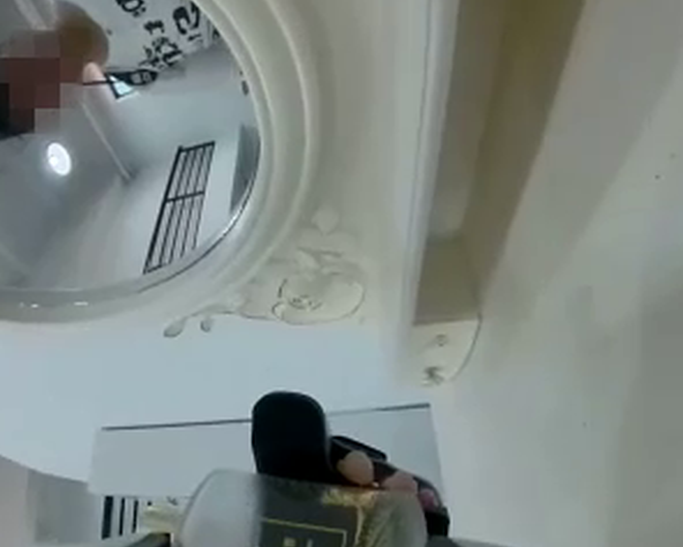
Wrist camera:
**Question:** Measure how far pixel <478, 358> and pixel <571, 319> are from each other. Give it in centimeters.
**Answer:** The distance is about 16.6 cm.

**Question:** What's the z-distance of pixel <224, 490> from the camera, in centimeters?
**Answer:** Its depth is about 8.9 cm.

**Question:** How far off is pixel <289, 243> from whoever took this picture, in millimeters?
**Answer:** 386 mm or so.

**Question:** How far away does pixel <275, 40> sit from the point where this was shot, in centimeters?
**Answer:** Depth: 21.7 cm.

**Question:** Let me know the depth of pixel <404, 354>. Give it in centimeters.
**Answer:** Approximately 36.7 cm.

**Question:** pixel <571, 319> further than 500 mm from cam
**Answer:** no

